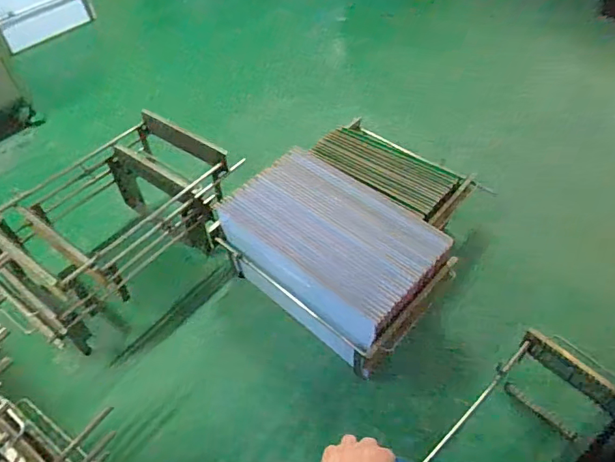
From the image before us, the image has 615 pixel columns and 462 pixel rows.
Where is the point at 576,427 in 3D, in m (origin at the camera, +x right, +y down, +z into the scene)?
(0.797, 0.580, 1.417)

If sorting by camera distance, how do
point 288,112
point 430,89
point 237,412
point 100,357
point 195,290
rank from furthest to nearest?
point 288,112 → point 430,89 → point 195,290 → point 100,357 → point 237,412

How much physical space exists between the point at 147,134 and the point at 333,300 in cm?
95.5

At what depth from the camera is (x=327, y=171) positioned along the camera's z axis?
1639mm

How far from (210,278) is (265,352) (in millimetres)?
363

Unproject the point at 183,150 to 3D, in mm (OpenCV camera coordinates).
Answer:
(-474, -307, 1838)

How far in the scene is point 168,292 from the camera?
1707 mm

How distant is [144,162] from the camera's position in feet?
5.970

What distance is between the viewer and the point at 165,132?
181.3cm

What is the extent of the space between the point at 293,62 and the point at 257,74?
0.677ft

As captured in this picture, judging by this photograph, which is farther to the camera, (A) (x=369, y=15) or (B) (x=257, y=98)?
(B) (x=257, y=98)

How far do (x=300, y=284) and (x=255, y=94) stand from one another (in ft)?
4.684

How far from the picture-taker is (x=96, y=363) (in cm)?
154.5

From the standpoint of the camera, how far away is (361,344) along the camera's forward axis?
1.287 meters

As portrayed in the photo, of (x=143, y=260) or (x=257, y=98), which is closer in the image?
(x=143, y=260)

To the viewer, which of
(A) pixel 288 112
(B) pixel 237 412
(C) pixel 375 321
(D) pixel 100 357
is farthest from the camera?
(A) pixel 288 112

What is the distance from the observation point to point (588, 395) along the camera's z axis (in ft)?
4.434

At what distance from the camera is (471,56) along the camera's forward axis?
2.169m

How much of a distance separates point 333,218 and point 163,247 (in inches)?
22.23

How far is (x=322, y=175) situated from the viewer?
1.632 meters

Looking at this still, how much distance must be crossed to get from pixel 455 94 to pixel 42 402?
6.310ft

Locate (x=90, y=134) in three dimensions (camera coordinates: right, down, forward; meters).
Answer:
(-1.177, -0.524, 2.608)

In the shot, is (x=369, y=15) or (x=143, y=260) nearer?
(x=143, y=260)
